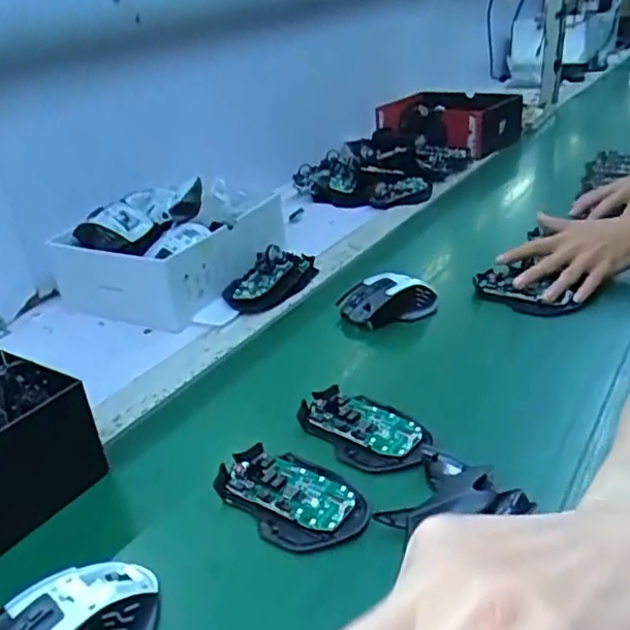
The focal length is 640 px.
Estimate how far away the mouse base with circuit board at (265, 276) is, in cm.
79.0
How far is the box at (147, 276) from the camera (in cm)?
83.0
